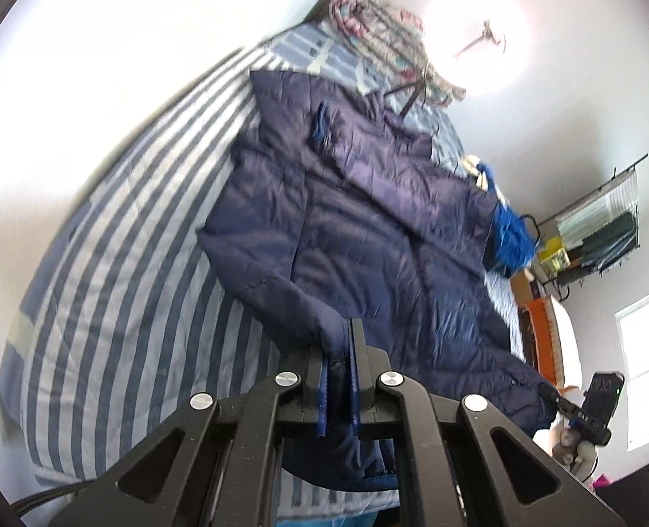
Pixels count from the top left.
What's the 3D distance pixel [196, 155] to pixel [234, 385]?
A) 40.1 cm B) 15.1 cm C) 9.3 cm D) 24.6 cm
D
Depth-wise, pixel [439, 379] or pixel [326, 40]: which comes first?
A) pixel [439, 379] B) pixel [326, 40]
A
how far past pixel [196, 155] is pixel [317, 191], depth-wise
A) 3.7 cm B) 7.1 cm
B
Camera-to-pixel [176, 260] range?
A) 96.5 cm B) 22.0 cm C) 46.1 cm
B
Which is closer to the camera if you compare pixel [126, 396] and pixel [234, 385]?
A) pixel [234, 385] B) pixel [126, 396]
B
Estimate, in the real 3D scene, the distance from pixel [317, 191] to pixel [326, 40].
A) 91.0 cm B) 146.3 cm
A
